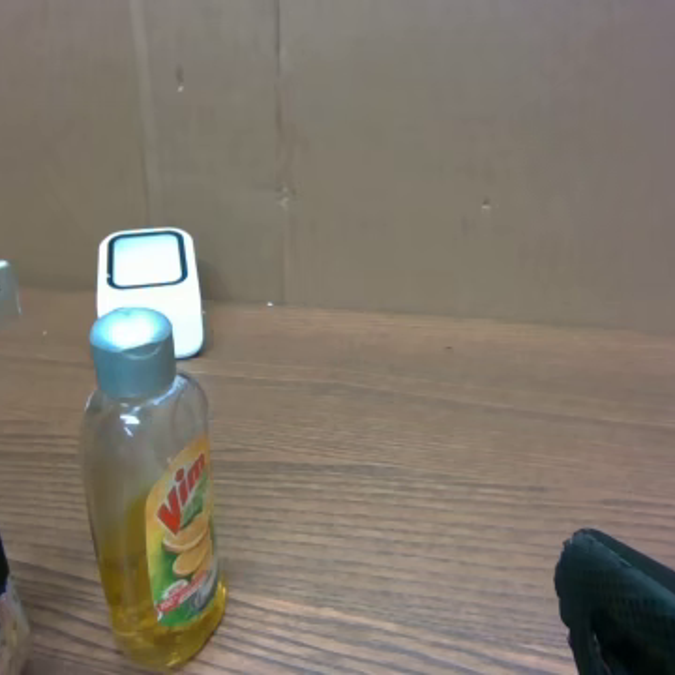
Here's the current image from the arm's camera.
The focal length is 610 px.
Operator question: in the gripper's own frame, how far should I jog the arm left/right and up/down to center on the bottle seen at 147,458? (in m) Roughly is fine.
0.05 m left, 0.07 m down
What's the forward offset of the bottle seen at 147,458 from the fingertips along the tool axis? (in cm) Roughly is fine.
12 cm
